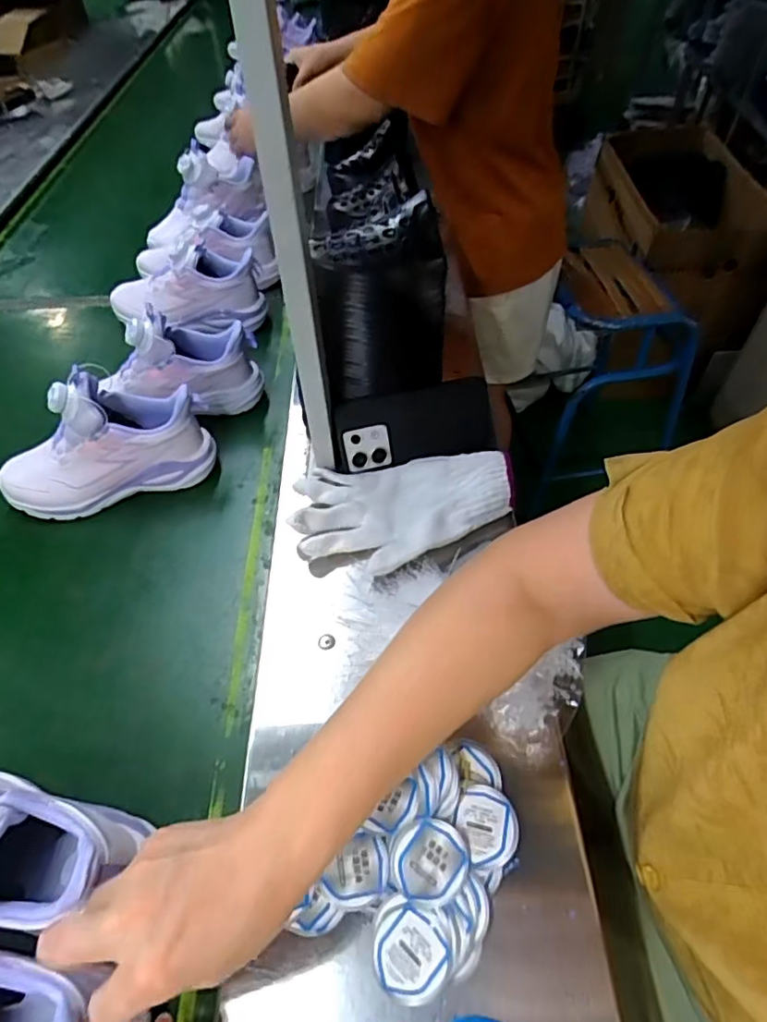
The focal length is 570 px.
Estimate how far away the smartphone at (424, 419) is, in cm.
58.4
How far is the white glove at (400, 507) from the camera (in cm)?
54.7
